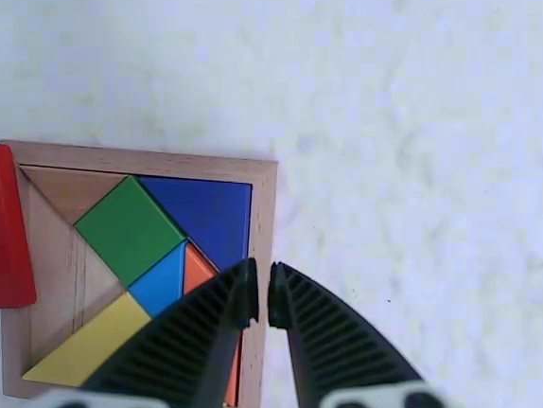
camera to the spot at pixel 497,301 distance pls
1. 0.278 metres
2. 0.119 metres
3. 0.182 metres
3.
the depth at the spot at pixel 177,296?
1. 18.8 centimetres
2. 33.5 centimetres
1.
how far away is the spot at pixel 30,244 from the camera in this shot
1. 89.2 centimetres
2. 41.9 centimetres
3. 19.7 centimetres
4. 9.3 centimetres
3.
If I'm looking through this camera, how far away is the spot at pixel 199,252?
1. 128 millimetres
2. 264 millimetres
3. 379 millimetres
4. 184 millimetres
4.
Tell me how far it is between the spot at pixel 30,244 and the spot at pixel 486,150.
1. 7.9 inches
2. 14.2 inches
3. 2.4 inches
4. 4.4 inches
1.
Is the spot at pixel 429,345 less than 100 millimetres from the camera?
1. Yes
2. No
2.
